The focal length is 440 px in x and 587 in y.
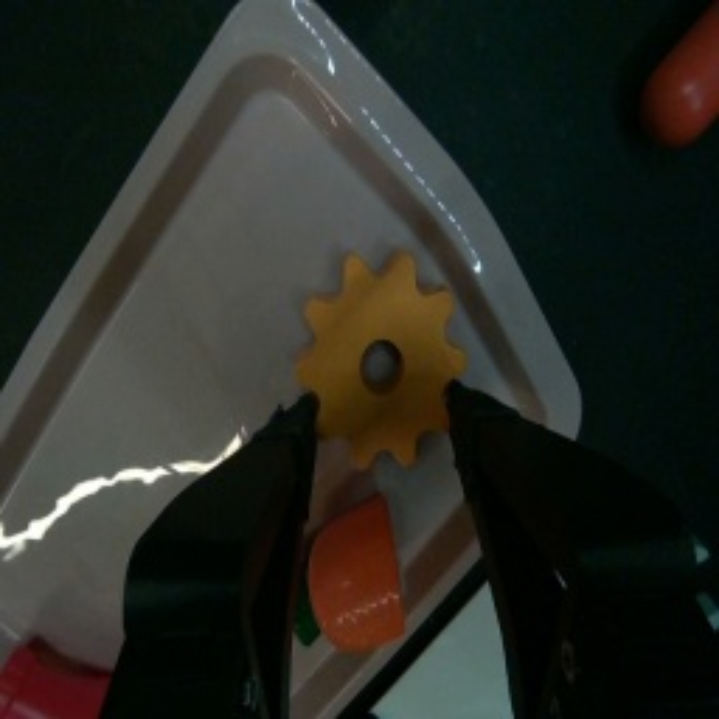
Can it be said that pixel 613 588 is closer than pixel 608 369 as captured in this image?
Yes

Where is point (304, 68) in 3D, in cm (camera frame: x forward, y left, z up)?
(11.8, 1.5, 5.8)

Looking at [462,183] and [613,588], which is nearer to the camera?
[613,588]

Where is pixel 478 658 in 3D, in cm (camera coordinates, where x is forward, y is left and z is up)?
(19.1, -5.1, -9.8)

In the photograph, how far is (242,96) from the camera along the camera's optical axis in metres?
0.124

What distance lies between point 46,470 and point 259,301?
8.6cm

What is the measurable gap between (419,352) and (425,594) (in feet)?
0.256

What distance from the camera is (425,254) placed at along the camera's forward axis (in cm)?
14.2

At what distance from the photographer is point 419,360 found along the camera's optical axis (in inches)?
5.26

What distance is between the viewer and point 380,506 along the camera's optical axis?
146mm

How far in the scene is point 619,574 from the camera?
0.233 feet

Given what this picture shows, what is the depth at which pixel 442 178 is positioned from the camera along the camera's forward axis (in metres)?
0.128

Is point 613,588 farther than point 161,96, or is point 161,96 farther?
point 161,96

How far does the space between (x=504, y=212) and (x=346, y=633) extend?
11.4 cm

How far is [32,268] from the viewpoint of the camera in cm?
13.3

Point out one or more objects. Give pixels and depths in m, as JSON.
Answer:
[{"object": "pink tray", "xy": [169, 310], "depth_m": 0.139}, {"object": "yellow gear", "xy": [386, 360], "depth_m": 0.143}]

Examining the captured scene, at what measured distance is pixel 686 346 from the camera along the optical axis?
162mm

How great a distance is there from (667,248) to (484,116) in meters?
0.075
